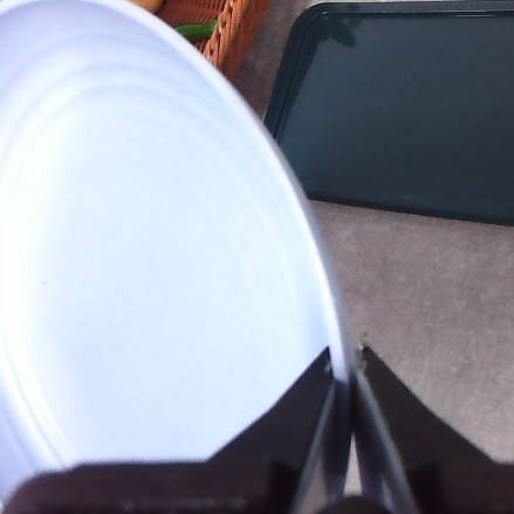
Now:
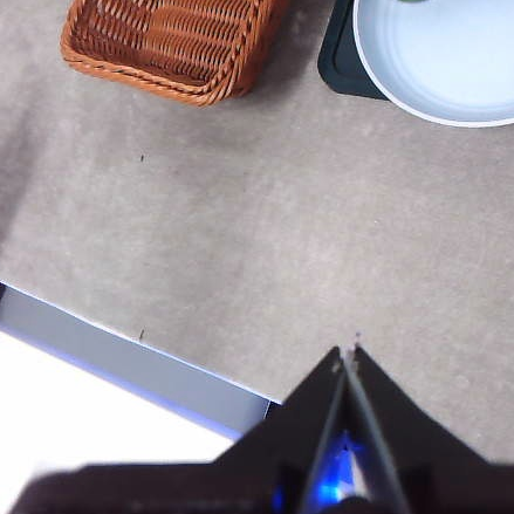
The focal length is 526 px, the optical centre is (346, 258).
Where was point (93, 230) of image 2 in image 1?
hidden
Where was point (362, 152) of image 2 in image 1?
hidden
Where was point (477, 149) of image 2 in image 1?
[414, 250]
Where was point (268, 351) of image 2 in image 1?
hidden
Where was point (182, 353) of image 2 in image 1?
hidden
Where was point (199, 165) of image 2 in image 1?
hidden
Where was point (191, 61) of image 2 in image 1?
hidden
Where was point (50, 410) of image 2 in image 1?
out of view
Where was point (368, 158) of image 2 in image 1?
hidden
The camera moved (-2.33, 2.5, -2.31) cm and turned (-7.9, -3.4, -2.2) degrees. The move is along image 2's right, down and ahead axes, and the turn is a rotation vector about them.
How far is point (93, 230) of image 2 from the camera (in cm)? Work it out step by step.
Same point in image 1: hidden, so can't triangulate
Estimated depth ≈ 48.9 cm
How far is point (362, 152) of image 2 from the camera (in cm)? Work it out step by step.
Same point in image 1: hidden, so can't triangulate
Estimated depth ≈ 40.1 cm
